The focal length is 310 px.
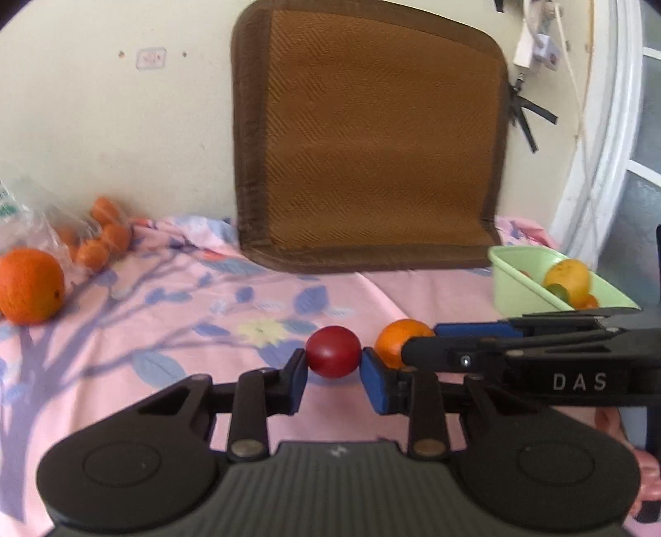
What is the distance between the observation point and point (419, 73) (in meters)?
0.306

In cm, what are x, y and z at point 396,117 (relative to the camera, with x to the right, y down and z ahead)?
(7.1, -20.4, 33.3)

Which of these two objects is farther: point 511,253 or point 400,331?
point 511,253

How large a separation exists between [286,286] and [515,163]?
45.3cm

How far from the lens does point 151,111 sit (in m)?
0.253

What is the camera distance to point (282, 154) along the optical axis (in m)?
0.324

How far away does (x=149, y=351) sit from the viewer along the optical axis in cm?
17.4

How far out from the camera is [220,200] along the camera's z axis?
1.120ft

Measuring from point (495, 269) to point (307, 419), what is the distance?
8.93 inches

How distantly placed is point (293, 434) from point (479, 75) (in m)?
0.462

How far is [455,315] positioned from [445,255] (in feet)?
0.424

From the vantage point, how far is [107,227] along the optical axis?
0.263 m

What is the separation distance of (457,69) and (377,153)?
0.558 feet

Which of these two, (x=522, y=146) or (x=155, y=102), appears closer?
(x=155, y=102)

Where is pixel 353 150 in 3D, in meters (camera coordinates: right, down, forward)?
(0.017, -0.158, 0.342)

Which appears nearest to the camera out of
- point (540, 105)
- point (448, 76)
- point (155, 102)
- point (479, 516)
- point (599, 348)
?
point (479, 516)

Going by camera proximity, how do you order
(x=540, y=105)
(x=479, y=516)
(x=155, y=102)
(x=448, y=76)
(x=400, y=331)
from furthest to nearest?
(x=540, y=105), (x=448, y=76), (x=155, y=102), (x=400, y=331), (x=479, y=516)

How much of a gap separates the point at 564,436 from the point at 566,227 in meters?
0.683

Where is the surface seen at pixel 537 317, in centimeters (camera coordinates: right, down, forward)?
(12.3, 2.0, 16.2)

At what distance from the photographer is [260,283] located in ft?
0.897

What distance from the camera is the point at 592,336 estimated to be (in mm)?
96

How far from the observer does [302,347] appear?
0.207m
